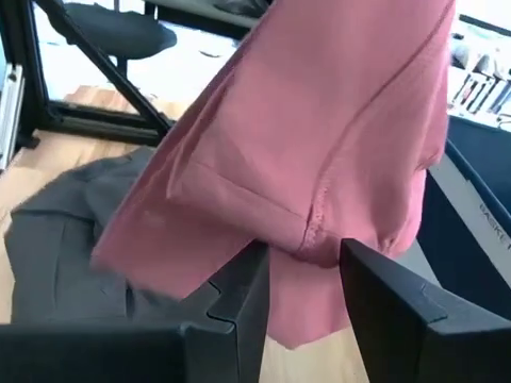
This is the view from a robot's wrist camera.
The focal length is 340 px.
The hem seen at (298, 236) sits 0.8 centimeters from the gripper's fingertips.
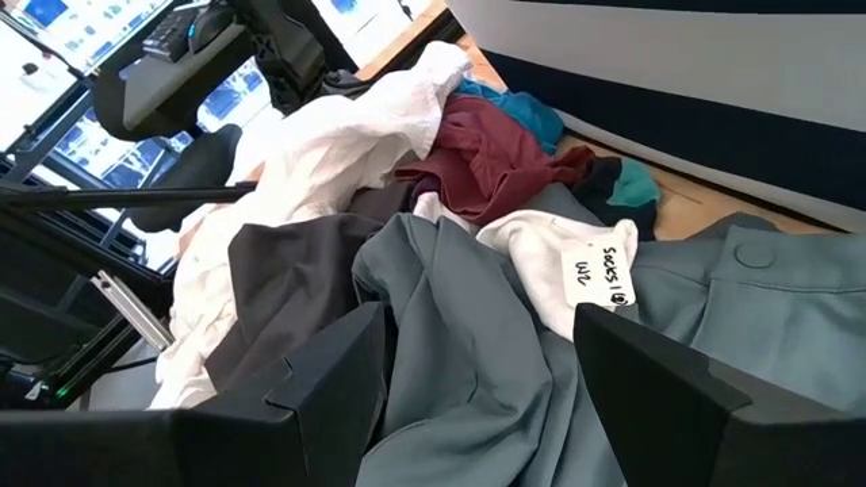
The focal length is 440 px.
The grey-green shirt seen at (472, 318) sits 12.6 centimeters from the gripper's fingertips.
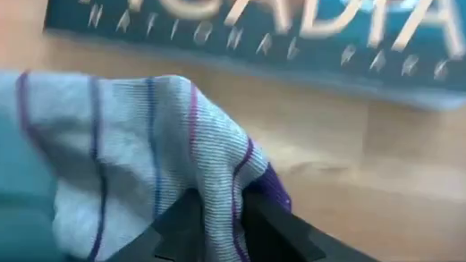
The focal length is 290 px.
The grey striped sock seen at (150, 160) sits 3.2 centimeters from the gripper's fingertips.
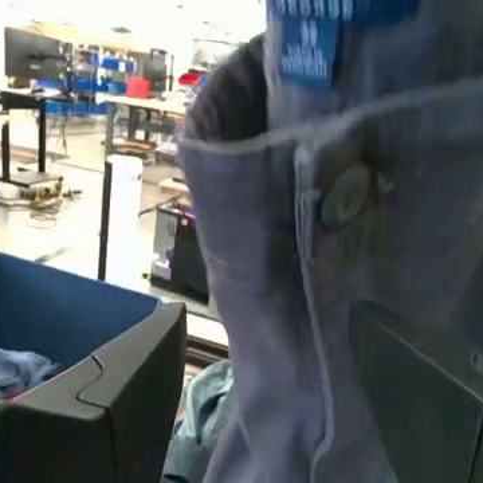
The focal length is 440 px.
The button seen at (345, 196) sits 3.7 centimeters from the gripper's fingertips.
